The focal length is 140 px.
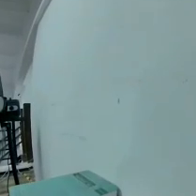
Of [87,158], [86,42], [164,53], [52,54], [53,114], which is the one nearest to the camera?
[164,53]

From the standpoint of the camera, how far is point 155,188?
208 mm

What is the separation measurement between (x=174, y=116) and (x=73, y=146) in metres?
0.422

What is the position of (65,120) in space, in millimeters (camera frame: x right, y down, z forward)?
(-144, 93, 627)

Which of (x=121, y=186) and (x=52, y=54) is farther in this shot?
(x=52, y=54)

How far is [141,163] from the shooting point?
0.250 m

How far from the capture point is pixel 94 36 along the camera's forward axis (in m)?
0.489

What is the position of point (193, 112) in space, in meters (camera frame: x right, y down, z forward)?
(0.141, 0.014, 0.185)

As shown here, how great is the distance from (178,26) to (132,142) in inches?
9.38

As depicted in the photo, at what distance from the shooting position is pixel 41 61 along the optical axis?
120.3 centimetres

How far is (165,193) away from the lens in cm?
18.8

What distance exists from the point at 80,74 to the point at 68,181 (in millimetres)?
363

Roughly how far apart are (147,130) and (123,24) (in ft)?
0.905

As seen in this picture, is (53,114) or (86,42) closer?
(86,42)

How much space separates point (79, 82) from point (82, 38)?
17.0 cm

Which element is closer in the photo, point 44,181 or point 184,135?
point 184,135

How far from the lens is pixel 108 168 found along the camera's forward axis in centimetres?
33.6

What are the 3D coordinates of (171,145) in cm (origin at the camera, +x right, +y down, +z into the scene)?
(12.0, 7.2, 20.5)

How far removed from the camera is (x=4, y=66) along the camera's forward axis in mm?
3949

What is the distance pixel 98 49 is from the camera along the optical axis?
45.2 centimetres

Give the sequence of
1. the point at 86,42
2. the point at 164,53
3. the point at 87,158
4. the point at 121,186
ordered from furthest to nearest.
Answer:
the point at 86,42 → the point at 87,158 → the point at 121,186 → the point at 164,53

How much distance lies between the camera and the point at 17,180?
94.4cm

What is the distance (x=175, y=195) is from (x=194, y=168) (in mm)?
62
